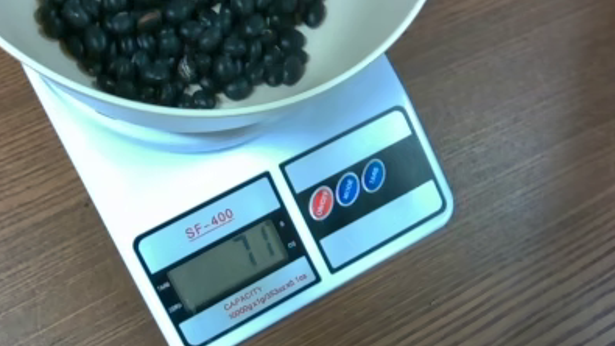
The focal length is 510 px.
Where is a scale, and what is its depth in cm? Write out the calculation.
Position in the image: (249, 222)
Opposite edges: (104, 221), (393, 70)
Apparent size = √((393 - 104)² + (221 - 70)²) = 326 px
True size ≈ 15.0 cm
Depth = focal length · true size / apparent size = 510 · 15.0 / 326 = 23.5 cm
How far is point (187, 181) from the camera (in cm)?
21.9
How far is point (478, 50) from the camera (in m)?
0.27
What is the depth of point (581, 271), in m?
0.27
